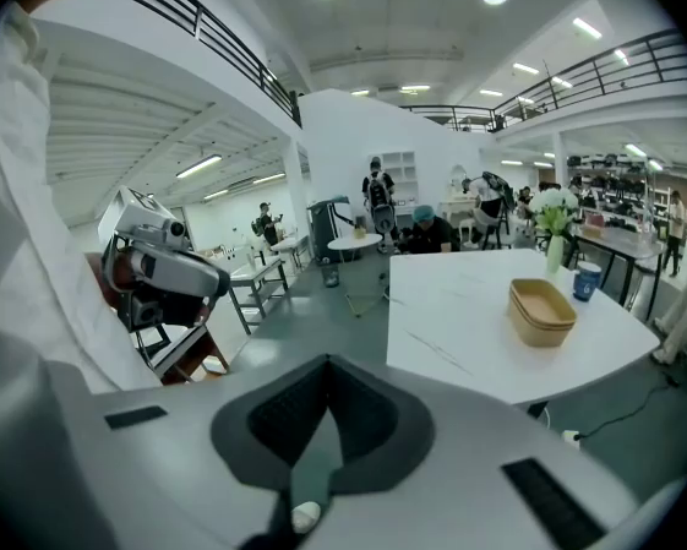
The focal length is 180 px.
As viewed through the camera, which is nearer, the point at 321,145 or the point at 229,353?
the point at 229,353

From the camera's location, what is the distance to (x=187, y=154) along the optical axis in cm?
233.6

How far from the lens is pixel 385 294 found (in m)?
2.107

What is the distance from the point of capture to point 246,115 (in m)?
1.681

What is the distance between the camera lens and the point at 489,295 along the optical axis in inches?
17.21

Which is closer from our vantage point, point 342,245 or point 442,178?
point 342,245

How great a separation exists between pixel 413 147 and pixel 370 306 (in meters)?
3.508

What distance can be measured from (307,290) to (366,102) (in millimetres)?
4123

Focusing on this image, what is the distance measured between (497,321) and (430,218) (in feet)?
5.084

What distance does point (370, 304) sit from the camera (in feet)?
6.459

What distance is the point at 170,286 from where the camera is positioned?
0.394 ft

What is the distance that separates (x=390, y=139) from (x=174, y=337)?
4.531m

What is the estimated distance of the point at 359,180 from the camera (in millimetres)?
3604

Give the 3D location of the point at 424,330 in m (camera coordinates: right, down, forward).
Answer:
(0.176, 0.120, 0.380)

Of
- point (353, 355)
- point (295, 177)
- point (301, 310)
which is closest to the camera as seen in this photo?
point (353, 355)

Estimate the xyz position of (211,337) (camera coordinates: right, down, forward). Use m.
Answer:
(-0.961, 0.472, 1.134)

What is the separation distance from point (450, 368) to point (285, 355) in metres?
1.413

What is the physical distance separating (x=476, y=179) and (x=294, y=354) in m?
3.715

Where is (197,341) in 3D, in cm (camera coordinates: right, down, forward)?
(-108.5, 51.4, 111.8)

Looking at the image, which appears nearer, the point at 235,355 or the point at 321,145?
the point at 235,355

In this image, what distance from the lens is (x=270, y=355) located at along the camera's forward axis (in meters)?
1.437

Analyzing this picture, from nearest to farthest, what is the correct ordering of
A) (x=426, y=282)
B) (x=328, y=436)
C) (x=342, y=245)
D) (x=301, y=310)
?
1. (x=426, y=282)
2. (x=328, y=436)
3. (x=342, y=245)
4. (x=301, y=310)

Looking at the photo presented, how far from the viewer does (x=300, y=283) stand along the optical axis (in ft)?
8.890
